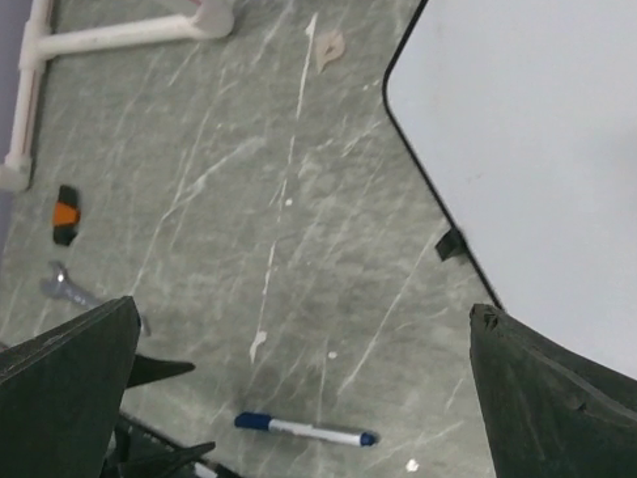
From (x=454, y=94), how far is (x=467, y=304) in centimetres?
14.9

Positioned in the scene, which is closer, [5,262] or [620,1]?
[620,1]

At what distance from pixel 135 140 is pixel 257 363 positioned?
311mm

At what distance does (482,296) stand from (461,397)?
0.07 m

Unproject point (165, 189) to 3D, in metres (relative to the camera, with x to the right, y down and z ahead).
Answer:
(-0.167, -0.054, 0.621)

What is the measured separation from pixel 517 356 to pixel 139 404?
1.883 feet

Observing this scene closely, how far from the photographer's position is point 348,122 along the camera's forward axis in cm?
48.9

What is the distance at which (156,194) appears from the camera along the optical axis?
0.63 m

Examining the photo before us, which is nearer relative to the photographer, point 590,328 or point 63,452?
point 63,452

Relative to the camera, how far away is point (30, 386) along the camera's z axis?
9.7 cm

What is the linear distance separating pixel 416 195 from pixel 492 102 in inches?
4.58

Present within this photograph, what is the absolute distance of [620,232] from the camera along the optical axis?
11.22 inches

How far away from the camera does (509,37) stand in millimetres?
322

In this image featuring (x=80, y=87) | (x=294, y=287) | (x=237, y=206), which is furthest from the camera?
(x=80, y=87)

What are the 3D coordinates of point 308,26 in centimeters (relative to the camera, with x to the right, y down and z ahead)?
(-1.0, -19.7, 52.6)

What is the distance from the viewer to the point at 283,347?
1.659ft

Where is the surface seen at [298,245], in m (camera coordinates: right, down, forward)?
(-0.018, 0.006, 0.508)

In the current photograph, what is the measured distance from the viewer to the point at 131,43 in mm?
666

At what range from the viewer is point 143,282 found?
2.061 ft

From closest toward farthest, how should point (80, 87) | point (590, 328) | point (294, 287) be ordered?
point (590, 328) → point (294, 287) → point (80, 87)

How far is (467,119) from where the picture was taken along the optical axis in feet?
1.20

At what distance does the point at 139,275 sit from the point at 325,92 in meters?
0.30
